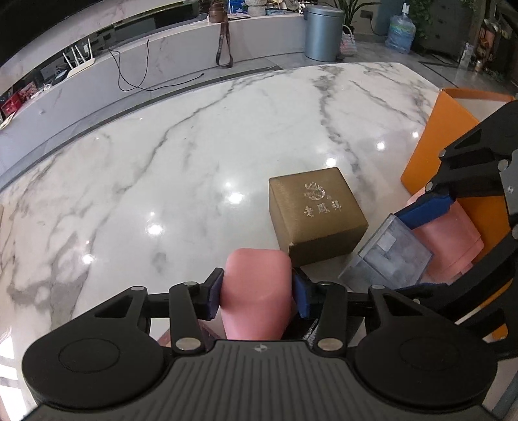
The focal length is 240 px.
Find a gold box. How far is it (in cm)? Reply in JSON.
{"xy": [319, 221], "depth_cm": 15.3}
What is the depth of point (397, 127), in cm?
28.4
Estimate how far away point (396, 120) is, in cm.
29.4
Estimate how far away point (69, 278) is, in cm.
17.8
